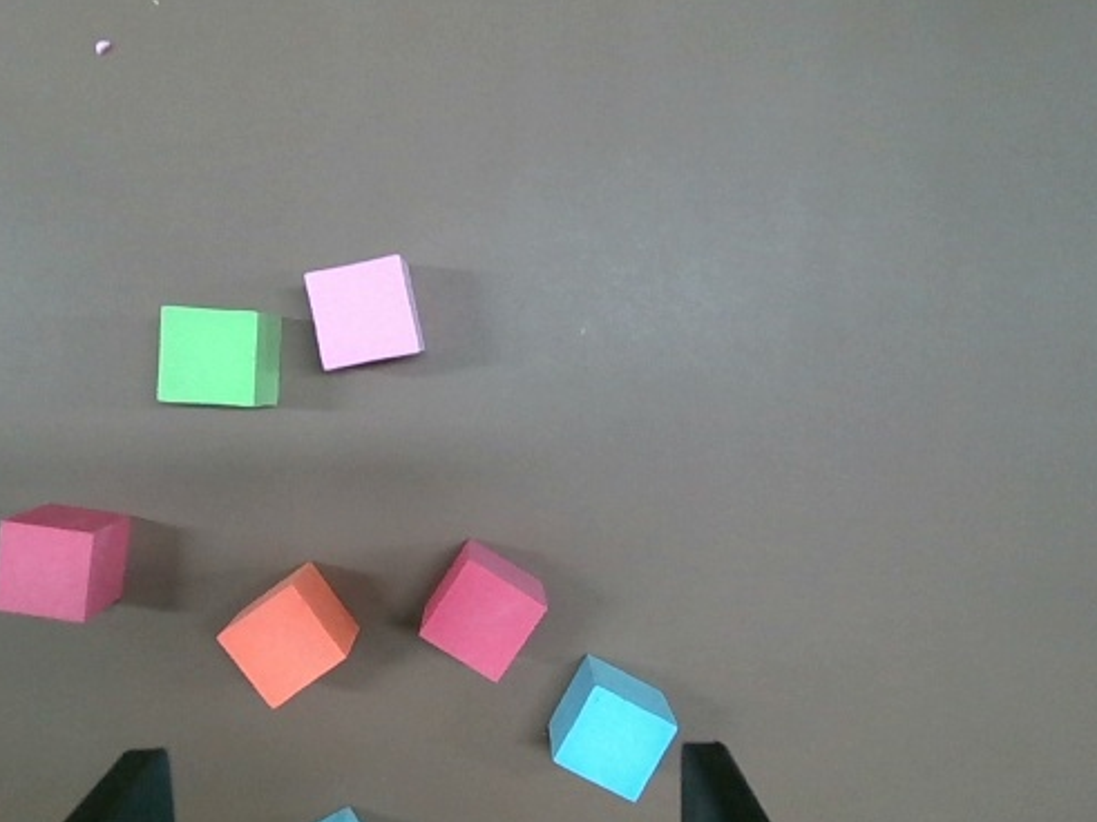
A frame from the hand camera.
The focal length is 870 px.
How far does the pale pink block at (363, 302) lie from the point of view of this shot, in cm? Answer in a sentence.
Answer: The pale pink block at (363, 302) sits 51.5 centimetres from the camera.
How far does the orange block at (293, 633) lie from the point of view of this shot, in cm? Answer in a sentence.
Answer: The orange block at (293, 633) sits 54.3 centimetres from the camera.
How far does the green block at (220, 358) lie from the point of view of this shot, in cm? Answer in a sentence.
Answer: The green block at (220, 358) sits 52.0 centimetres from the camera.
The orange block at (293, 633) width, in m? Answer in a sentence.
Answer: The orange block at (293, 633) has a width of 0.074 metres.
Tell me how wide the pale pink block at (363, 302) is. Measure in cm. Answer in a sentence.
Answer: The estimated width of the pale pink block at (363, 302) is 6.0 centimetres.
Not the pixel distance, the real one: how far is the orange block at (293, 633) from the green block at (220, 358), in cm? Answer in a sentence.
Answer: Measured in 3D, the distance from the orange block at (293, 633) to the green block at (220, 358) is 17.6 centimetres.
